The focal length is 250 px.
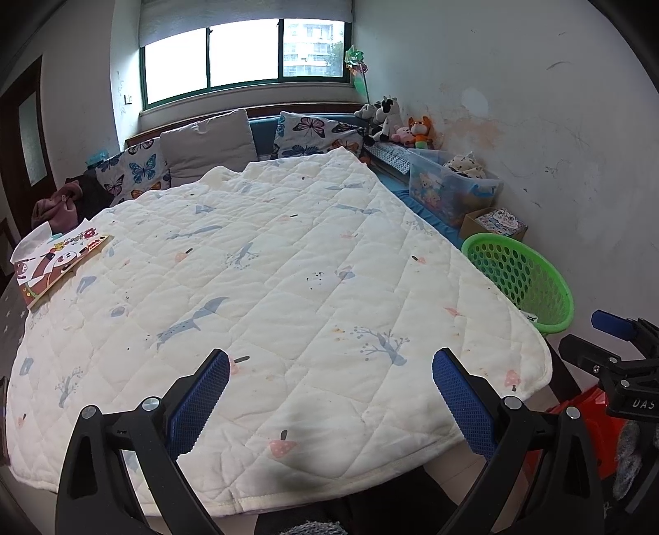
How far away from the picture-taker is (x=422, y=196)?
1.129 metres

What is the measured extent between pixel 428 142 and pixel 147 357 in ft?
5.321

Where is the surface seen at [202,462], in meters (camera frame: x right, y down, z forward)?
(-0.099, 0.142, 0.142)

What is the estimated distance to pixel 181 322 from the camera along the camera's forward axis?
0.245 m

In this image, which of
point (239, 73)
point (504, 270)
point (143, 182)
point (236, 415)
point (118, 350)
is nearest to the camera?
point (236, 415)

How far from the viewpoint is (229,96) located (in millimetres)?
1691

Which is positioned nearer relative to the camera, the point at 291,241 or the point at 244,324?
the point at 244,324

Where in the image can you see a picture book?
[58, 259]

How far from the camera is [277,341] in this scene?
23.4cm

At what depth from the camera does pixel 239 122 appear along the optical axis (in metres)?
1.297

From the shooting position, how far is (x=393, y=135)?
1.402 m

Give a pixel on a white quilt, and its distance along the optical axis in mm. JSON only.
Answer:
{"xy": [268, 268], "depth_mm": 314}

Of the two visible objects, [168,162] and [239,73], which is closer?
[168,162]

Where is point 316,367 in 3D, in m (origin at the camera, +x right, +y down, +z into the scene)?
(-0.011, 0.077, 0.215)

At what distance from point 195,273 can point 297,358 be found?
0.621 feet

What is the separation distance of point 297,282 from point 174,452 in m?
0.247

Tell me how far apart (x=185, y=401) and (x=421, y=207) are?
1236 mm

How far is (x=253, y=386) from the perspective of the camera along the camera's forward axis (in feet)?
0.650

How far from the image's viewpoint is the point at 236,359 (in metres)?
0.217
